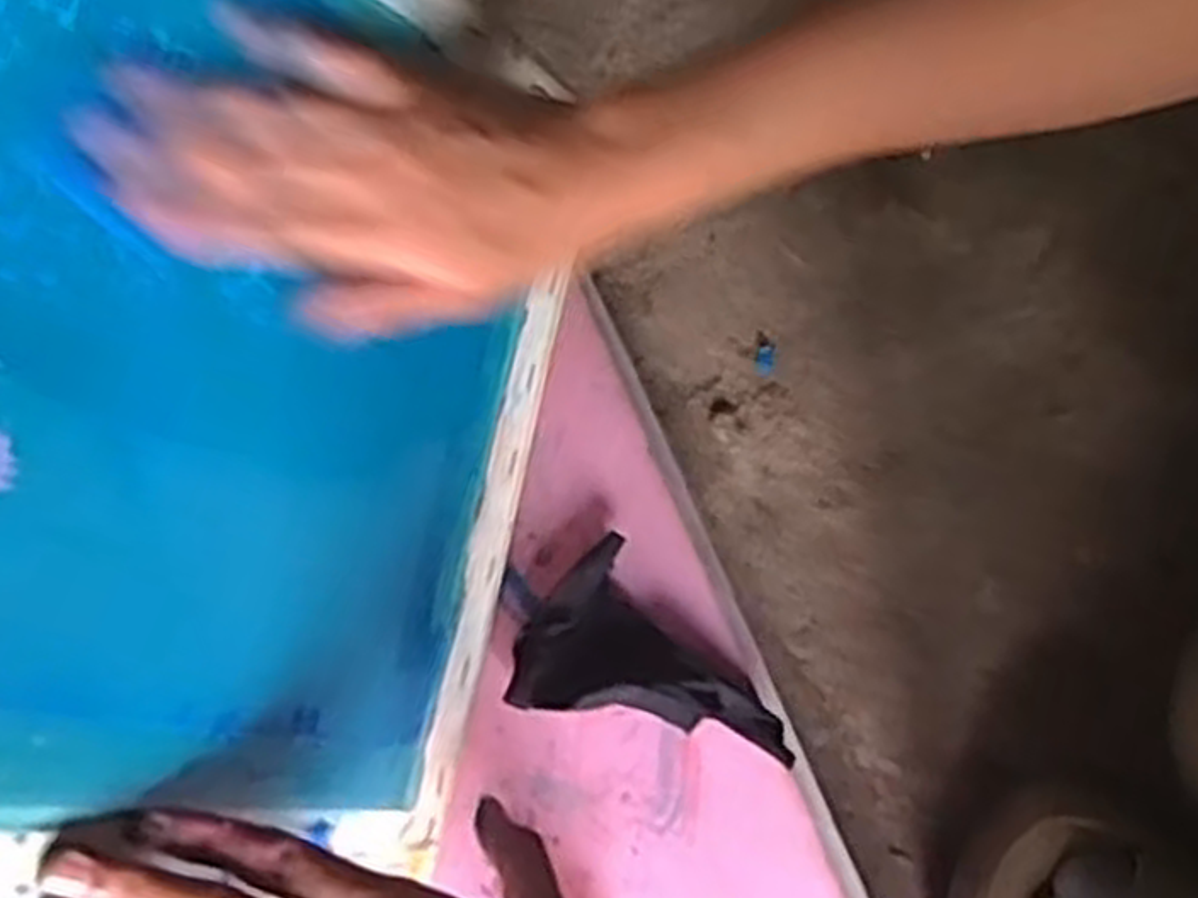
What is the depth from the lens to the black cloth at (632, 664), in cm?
46.4
